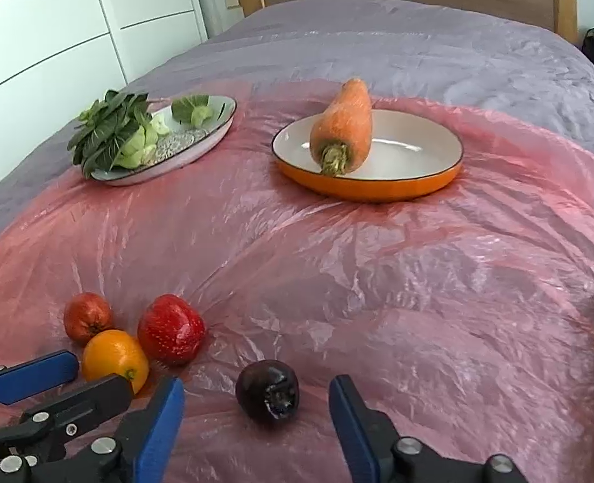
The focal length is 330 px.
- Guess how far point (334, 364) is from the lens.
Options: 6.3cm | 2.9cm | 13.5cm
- 13.5cm
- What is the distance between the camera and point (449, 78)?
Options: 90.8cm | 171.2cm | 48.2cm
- 48.2cm
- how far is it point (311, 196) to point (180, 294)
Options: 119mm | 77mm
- 119mm
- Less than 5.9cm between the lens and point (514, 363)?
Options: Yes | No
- No
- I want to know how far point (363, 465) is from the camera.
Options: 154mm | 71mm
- 71mm
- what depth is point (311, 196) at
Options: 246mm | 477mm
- 246mm
